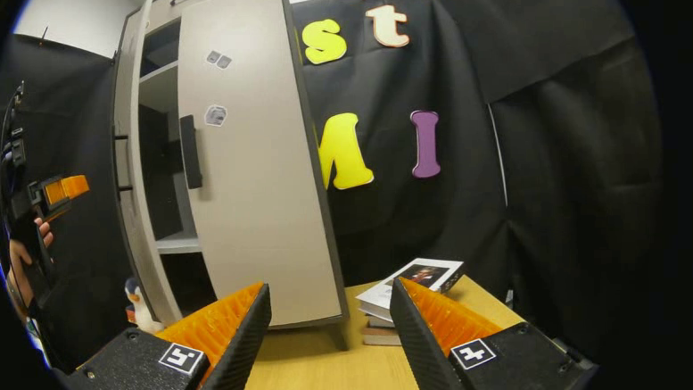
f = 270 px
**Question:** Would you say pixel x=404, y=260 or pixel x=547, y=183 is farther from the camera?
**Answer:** pixel x=404, y=260

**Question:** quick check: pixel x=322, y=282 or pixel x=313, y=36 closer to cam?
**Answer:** pixel x=322, y=282

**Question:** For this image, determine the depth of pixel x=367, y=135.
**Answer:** 101.4 centimetres

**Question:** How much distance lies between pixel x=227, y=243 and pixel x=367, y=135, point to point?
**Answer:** 73.9 centimetres

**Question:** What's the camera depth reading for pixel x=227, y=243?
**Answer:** 43.4 centimetres

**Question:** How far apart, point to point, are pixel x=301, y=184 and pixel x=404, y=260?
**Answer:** 78.4 centimetres

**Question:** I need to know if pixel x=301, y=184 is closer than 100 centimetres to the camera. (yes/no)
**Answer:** yes

